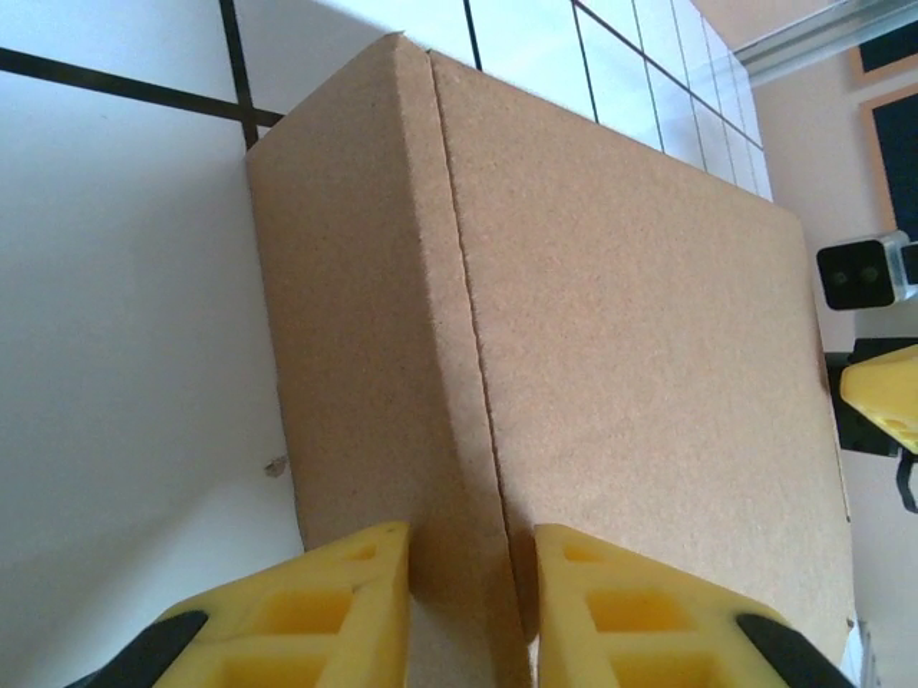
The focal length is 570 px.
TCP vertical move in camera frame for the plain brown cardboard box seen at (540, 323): Up
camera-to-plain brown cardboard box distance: 104 millimetres
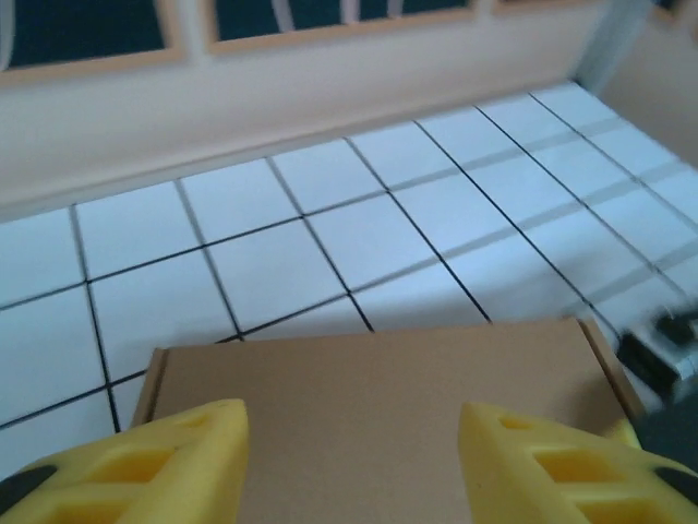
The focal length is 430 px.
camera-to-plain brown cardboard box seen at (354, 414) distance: 246 millimetres
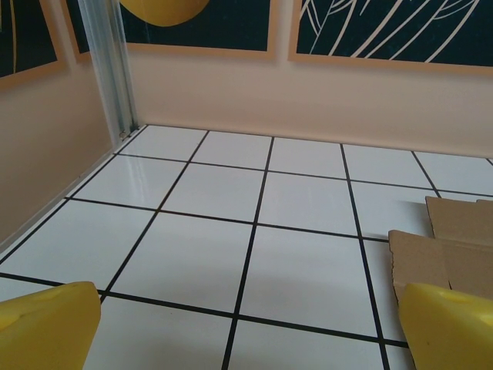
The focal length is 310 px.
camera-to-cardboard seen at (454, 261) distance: 255 millimetres
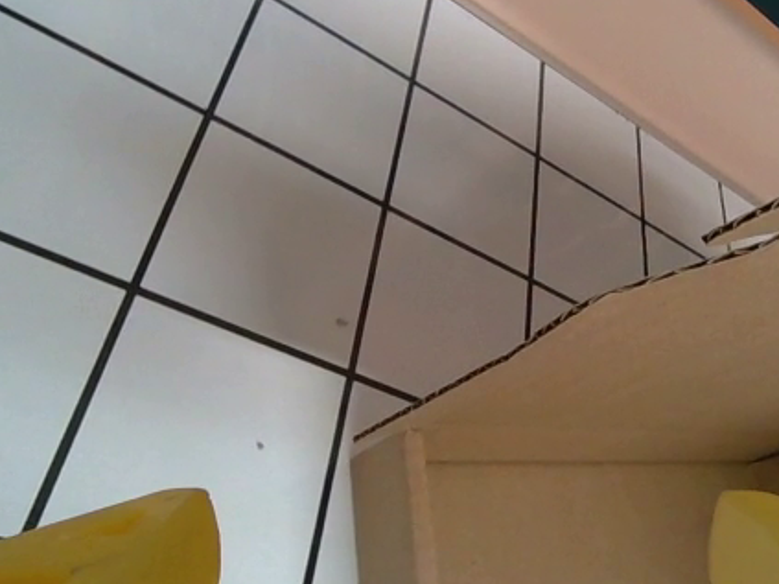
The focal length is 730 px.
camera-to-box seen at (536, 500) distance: 354 millimetres
